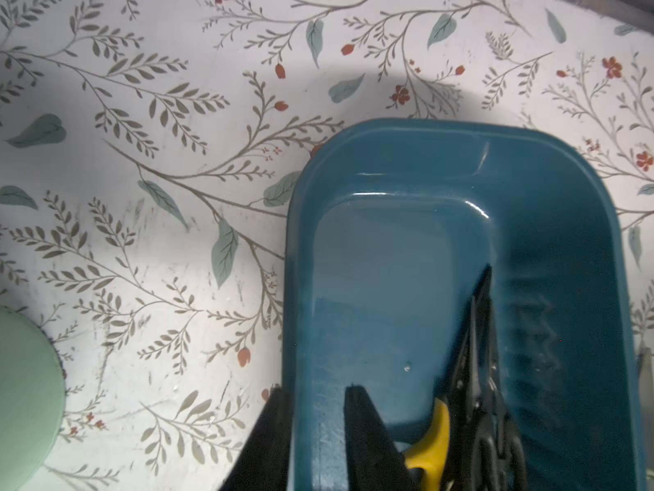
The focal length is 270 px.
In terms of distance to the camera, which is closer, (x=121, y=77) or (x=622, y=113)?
(x=121, y=77)

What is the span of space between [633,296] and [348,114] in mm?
250

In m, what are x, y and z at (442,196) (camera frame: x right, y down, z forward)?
(0.080, -0.032, 0.194)

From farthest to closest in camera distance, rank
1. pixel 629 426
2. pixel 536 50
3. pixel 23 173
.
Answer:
pixel 536 50 → pixel 23 173 → pixel 629 426

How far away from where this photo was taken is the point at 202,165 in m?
0.174

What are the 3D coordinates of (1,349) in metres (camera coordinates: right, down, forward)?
(-0.171, 0.051, 0.136)

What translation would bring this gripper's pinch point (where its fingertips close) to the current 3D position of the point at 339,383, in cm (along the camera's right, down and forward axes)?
(1.2, 3.2, 8.0)

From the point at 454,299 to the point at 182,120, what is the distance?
0.212 meters

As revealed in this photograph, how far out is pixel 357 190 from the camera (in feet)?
0.604

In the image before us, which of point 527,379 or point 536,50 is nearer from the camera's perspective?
point 527,379

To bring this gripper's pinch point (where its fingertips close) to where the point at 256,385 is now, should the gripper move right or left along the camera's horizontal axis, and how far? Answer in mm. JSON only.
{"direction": "left", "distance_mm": 39}

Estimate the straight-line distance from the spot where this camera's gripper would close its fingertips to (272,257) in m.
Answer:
0.097

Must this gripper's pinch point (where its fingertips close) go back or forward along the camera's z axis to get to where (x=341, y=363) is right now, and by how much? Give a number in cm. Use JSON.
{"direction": "forward", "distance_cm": 8.1}

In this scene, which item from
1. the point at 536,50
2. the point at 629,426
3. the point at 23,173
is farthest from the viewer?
the point at 536,50

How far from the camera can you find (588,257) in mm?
153

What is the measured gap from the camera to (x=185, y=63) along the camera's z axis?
7.02 inches

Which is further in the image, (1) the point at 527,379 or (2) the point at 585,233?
(1) the point at 527,379

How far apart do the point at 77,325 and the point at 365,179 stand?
192mm

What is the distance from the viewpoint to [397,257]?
0.187 metres

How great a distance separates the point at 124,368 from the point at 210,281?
6.7 centimetres

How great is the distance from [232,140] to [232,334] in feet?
0.384

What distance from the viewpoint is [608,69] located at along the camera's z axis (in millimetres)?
236

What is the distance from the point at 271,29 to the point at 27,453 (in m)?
0.283

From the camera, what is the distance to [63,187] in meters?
0.159

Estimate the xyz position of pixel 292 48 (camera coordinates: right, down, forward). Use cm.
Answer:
(-2.5, -12.9, 19.2)

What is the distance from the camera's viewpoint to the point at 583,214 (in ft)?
0.503

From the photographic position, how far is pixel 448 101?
0.683ft
